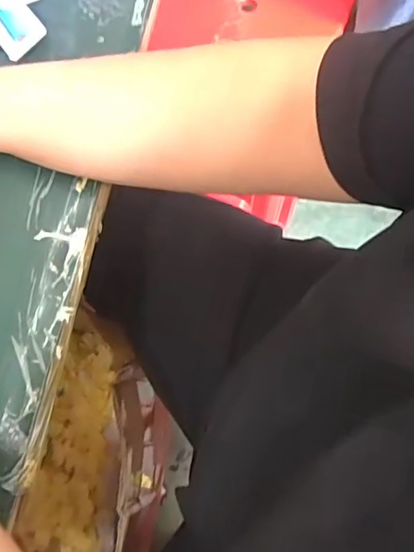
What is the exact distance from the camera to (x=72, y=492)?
29.23 inches

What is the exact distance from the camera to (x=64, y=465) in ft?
2.489

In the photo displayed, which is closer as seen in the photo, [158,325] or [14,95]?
[14,95]

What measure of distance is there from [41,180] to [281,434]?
26.0 centimetres

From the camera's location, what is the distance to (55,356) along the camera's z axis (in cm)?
37.3

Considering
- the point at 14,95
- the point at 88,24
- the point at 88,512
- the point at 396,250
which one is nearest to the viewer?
the point at 396,250

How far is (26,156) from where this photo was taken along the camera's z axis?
0.380 m

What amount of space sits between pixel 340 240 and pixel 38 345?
334mm

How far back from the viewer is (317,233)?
0.588 m

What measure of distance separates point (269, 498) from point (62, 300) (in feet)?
0.647

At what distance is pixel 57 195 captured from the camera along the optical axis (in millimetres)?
403

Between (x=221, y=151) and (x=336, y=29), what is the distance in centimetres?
55.2

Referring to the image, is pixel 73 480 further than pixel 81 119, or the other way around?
pixel 73 480

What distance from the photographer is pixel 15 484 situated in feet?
1.157

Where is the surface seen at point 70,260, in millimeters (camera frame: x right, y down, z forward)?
(-108, -13, 392)

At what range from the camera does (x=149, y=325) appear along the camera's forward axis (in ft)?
1.792

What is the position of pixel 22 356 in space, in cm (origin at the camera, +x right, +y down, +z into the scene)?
(-13.9, 5.9, 37.3)

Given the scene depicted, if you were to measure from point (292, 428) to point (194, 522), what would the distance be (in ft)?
0.480

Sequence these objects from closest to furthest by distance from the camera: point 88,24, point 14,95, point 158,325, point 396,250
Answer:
point 396,250
point 14,95
point 88,24
point 158,325

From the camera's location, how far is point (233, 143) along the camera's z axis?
1.177 ft

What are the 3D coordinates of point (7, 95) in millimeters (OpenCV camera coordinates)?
(-145, -131, 350)

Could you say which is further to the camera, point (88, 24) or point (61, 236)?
point (88, 24)

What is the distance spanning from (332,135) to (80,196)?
0.196 metres
